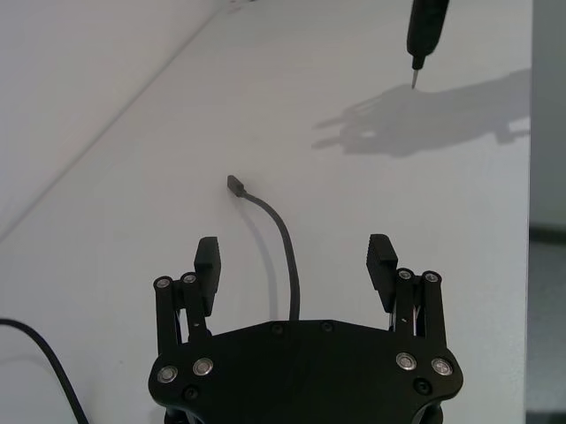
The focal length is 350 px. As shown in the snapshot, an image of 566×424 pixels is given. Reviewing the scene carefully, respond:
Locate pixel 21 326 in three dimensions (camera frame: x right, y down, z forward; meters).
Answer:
(-0.250, 0.108, 0.331)

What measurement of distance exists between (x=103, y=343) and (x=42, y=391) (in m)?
0.06

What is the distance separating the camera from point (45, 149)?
0.49 metres

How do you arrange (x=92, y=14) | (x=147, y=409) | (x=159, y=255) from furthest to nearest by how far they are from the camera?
(x=92, y=14)
(x=159, y=255)
(x=147, y=409)

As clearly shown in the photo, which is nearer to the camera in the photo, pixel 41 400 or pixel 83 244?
pixel 41 400

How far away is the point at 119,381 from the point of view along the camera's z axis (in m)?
0.28

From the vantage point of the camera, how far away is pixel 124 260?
37.2 cm

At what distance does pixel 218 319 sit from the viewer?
29.6 centimetres

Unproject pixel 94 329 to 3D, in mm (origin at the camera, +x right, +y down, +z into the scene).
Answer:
(-174, 107, 320)

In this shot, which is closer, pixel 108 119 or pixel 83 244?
pixel 83 244

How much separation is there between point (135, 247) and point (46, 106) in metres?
0.28

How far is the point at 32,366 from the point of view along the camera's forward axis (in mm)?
306

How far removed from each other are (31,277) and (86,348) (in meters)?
0.13

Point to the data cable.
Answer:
[285, 243]

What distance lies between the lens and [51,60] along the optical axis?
494mm

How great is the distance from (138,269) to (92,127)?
0.33m

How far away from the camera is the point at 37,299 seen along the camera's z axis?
35.6 centimetres

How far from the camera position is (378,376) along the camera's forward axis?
0.10 metres
